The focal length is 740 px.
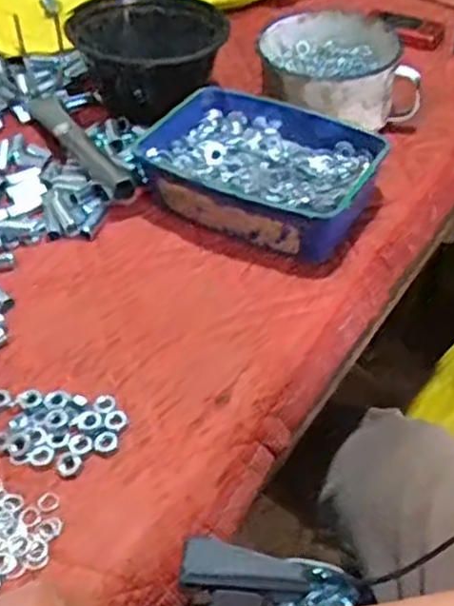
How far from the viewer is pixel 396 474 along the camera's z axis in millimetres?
641

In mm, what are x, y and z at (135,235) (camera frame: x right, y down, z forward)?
(-82, -61, 687)

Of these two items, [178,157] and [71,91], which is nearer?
[178,157]

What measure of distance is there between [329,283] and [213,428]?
0.179 metres

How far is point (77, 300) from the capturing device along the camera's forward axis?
64.3 cm

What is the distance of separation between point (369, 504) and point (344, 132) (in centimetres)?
34.2

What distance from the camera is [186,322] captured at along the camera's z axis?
615 millimetres

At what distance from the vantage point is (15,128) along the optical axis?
2.648 feet

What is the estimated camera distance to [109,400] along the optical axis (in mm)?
549

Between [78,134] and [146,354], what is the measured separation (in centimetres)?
26.9

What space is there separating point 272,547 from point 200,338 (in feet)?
1.880

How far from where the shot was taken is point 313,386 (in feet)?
1.955

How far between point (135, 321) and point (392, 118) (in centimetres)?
36.8

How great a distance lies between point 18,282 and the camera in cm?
65.1

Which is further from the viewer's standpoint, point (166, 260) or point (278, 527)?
point (278, 527)

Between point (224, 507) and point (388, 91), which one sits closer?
point (224, 507)

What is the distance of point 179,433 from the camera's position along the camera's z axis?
53.9cm

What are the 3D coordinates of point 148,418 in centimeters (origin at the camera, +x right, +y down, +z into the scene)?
(-5.7, 8.5, 55.0)

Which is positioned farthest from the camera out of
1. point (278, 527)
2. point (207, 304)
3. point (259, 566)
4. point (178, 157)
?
point (278, 527)

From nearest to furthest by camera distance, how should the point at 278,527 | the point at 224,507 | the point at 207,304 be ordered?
the point at 224,507, the point at 207,304, the point at 278,527

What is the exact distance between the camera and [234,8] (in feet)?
3.368

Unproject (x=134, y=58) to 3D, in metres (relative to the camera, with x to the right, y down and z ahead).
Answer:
(-0.093, -0.250, 0.786)

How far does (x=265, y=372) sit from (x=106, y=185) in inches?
9.59
